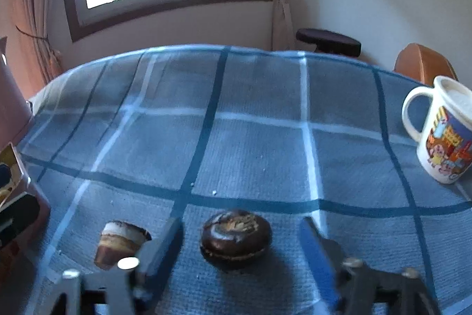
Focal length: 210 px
<question>need width of the dark round cake</question>
<answer>1.6 inches</answer>
<question>How far is the dark round cake from me, looking through this camera?</question>
<answer>4.3 inches</answer>
